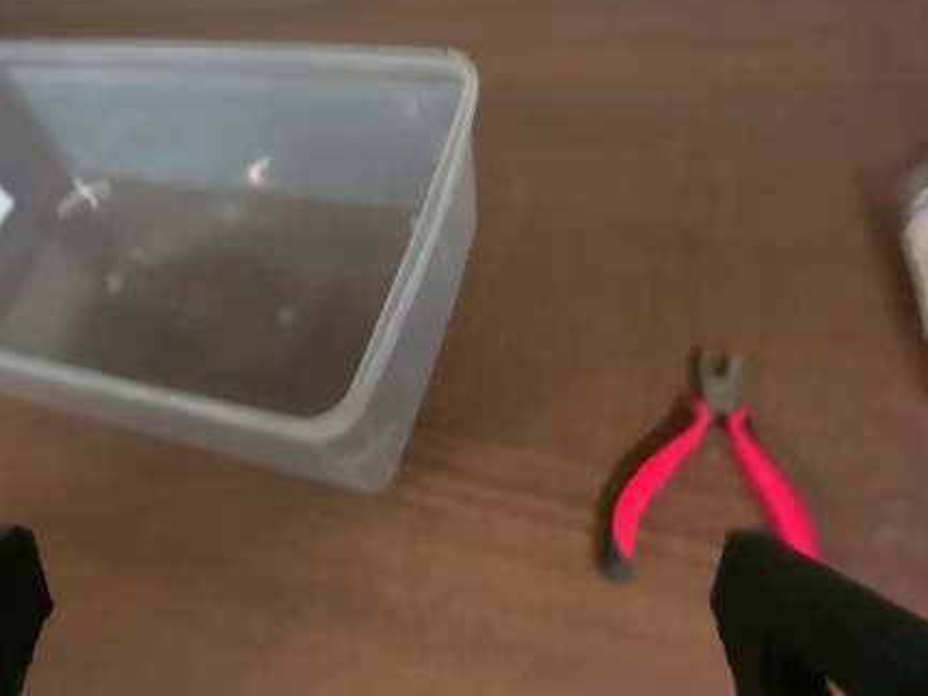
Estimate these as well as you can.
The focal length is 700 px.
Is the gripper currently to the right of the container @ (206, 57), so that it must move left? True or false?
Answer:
true
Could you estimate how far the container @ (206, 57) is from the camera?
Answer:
13.9 inches from the camera.
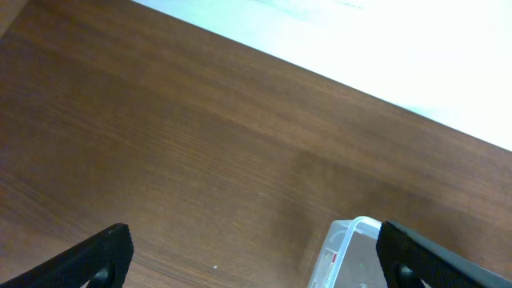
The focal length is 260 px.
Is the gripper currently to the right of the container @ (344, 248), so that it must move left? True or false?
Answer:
false
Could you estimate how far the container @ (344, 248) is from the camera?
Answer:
13.0 inches from the camera.
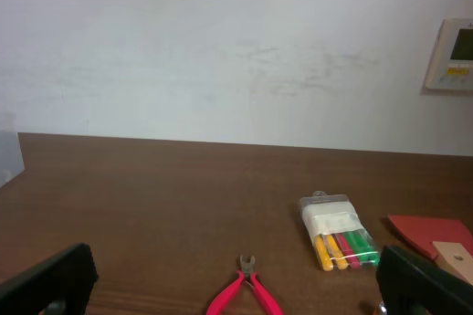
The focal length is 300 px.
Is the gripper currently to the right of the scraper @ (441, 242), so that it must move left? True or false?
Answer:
false
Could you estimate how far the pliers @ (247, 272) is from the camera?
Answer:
12.4 inches from the camera.
